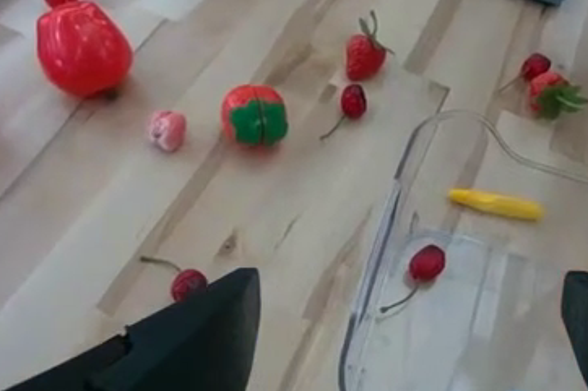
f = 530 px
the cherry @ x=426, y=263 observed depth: 12.8 in
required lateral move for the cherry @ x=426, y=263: right
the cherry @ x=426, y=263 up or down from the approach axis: down
